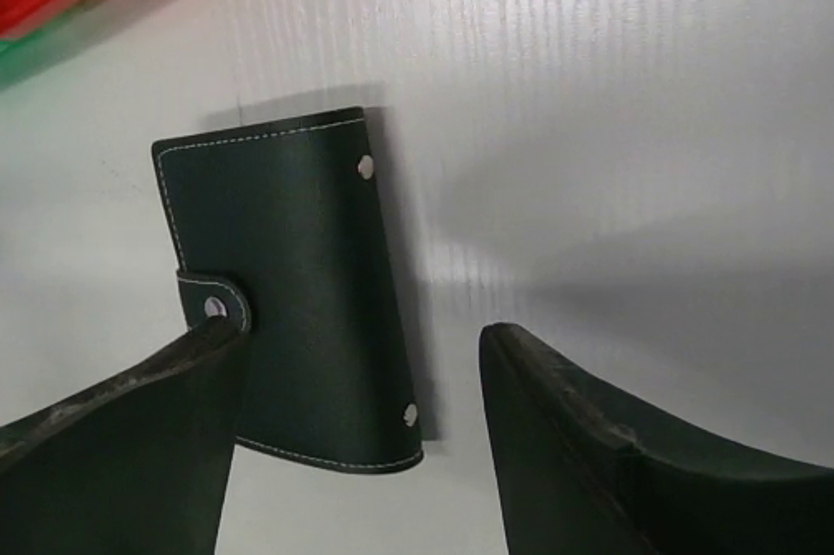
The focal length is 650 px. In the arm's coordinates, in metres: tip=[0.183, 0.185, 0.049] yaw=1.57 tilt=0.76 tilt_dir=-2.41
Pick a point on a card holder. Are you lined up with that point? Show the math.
Card holder: pixel (271, 205)
Spot straight below the gripper: (443, 283)
Offset right in the image ≈ -0.042 m
Offset up in the image ≈ 0.021 m
Image right, in the arm's axes = (cos(yaw), sin(yaw)) = (cos(1.57), sin(1.57)) = (0.001, 1.000)
Image up, in the arm's axes = (-sin(yaw), cos(yaw)) = (-1.000, 0.001)
Move = offset right * image right + offset up * image up = -0.042 * (0.001, 1.000) + 0.021 * (-1.000, 0.001) = (-0.021, -0.042) m
Goal = tip + move = (0.183, 0.185) + (-0.021, -0.042) = (0.162, 0.143) m
Distance to move = sqrt((-0.021)^2 + (-0.042)^2) = 0.047 m
Lined up (within 0.02 m)? 0.047 >= 0.02, so no
